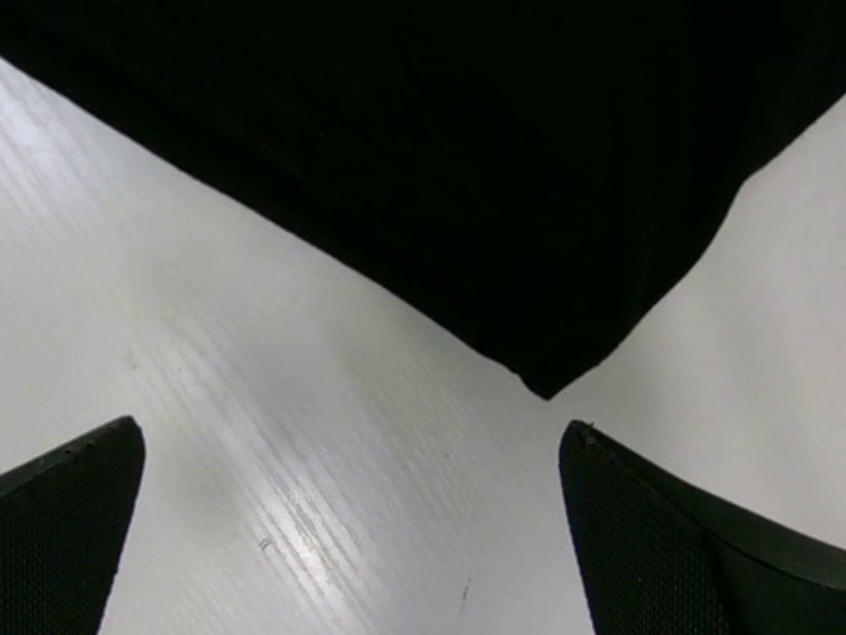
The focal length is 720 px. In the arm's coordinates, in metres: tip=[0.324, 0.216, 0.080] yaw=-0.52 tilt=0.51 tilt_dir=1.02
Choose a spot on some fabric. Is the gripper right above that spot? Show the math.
Fabric: at (513, 112)
Where the gripper would land: (355, 327)
Error right in the image: about 0.041 m
Error up in the image: about 0.061 m
Image right, in the arm's axes = (cos(yaw), sin(yaw)) = (cos(-0.52), sin(-0.52)) = (0.868, -0.497)
Image up, in the arm's axes = (-sin(yaw), cos(yaw)) = (0.497, 0.868)
Move = error right * image right + error up * image up = 0.041 * (0.868, -0.497) + 0.061 * (0.497, 0.868) = (0.066, 0.033) m
Target = tip + move = (0.324, 0.216) + (0.066, 0.033) = (0.390, 0.249) m
Length of the move = sqrt(0.066^2 + 0.033^2) = 0.074 m
Lined up (within 0.02 m)? 0.074 >= 0.02, so no
